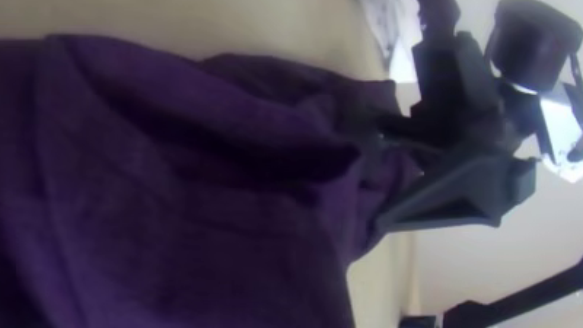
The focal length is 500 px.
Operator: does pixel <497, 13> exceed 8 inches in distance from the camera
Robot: Yep
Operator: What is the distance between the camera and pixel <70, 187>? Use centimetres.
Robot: Looks like 9 centimetres.
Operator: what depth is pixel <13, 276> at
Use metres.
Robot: Approximately 0.09 metres.
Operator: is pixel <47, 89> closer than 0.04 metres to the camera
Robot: Nope
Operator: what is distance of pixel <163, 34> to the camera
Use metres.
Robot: 0.21 metres or so.
